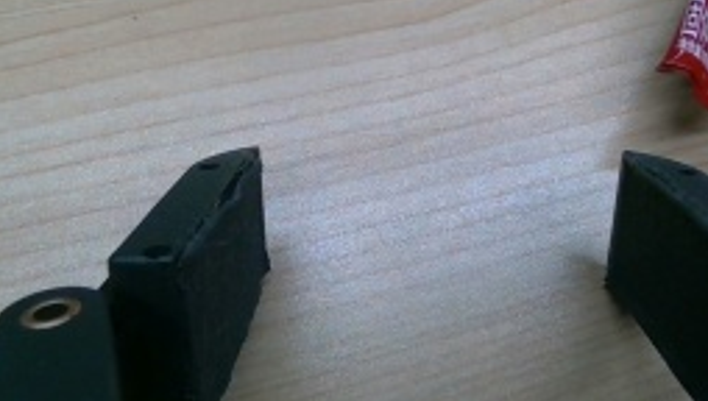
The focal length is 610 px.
The spot at 324,277 appears at a camera distance of 10.9 centimetres.
The distance from the camera to the spot at 394,394 is 10.0 centimetres.
The spot at 539,265 lies at roughly 10.8 centimetres from the camera.
The z-distance from the camera to the spot at 151,87 is 12.8 centimetres.
Measured from the camera, the spot at 341,90 is 12.6 centimetres away.
The spot at 324,277 lies at a distance from the spot at 394,394 of about 2.3 centimetres.
